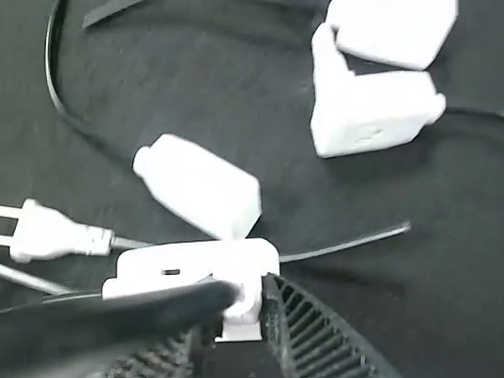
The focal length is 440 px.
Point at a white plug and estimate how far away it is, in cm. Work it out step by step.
Position in the image: (373, 112)
Opposite edges: (315, 90), (437, 91)
Span in pixels = sqrt((437 - 315)**2 + (91 - 90)**2) = 122 px
Actual span ~ 5.2 cm
Depth = focal length * actual span / span in pixels = 440 * 5.2 / 122 = 18.8 cm
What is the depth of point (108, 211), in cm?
19.9
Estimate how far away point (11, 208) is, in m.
0.19
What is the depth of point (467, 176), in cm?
20.4
